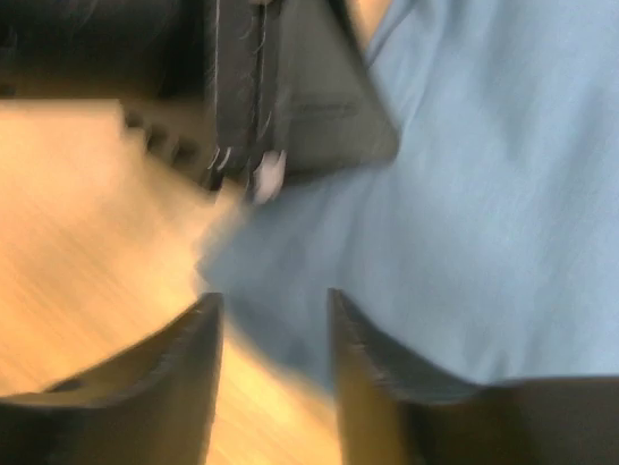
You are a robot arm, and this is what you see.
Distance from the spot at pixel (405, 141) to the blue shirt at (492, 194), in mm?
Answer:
Somewhere around 43mm.
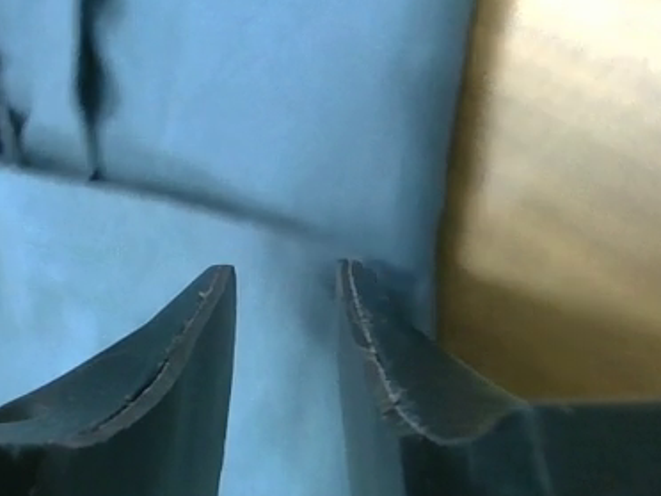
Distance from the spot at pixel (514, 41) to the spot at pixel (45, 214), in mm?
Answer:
Somewhere around 161mm.
